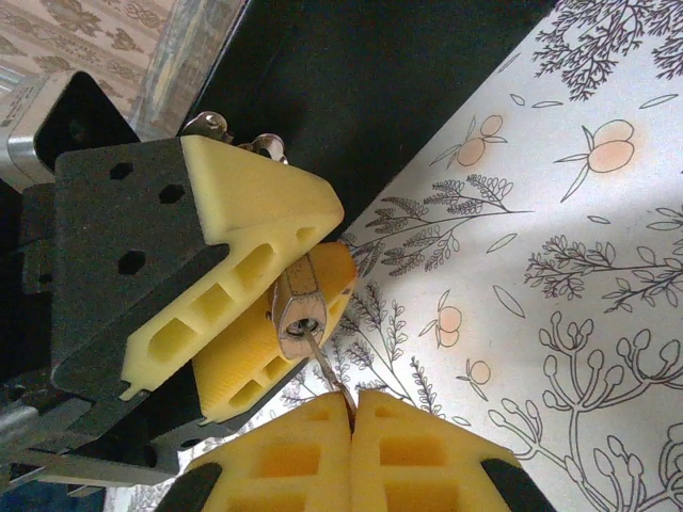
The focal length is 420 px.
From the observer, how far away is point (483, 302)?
13.0 cm

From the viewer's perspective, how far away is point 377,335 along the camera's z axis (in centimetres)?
16.4

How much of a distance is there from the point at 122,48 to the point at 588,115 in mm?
681

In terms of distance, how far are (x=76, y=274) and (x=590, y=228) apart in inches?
4.80

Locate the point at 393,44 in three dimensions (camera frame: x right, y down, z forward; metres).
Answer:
(0.016, -0.068, 0.134)

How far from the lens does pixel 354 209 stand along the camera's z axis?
0.19 meters

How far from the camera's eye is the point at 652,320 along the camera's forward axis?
0.308ft

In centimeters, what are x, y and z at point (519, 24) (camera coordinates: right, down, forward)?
(5.9, -7.8, 13.9)

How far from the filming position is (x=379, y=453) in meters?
0.07

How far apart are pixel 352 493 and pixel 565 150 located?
110 mm

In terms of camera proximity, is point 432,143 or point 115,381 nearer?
point 115,381

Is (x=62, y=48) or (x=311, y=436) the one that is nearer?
(x=311, y=436)

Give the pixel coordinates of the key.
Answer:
[326, 363]

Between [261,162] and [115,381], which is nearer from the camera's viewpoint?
[115,381]

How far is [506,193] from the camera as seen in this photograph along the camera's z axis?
0.438ft

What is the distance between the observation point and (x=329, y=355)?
0.605 ft

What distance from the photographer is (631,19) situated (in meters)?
0.12
